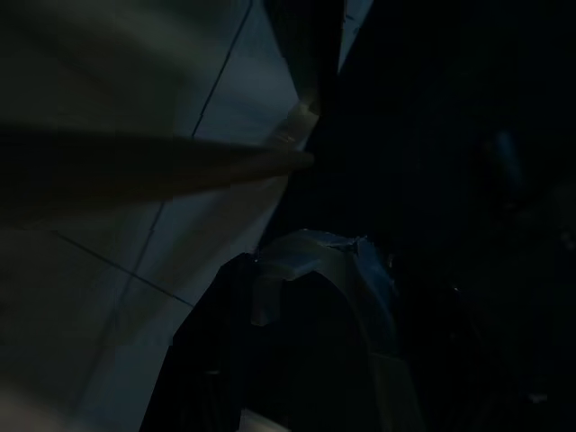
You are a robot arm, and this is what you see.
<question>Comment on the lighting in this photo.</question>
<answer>Very dark and underexposed.</answer>
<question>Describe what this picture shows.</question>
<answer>A very dim view shows a dark gripper-like shape with pale tape-like strips at the bottom, a light tiled surface crossed by thin dark lines on the left, a blurry tapered object reaching in from the left edge, and a nearly black area on the right.</answer>
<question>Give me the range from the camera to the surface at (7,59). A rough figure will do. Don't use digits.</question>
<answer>thirty-four inches</answer>
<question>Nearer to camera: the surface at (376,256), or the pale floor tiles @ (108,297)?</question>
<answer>the surface at (376,256)</answer>
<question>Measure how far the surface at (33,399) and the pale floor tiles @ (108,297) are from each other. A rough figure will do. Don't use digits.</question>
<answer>thirteen inches</answer>
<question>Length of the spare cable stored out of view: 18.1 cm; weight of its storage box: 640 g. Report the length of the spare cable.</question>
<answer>The spare cable is 18.1 cm long.</answer>
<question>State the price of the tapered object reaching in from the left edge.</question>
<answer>Can't tell from the photo.</answer>
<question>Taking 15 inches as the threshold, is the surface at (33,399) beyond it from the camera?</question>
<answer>yes</answer>
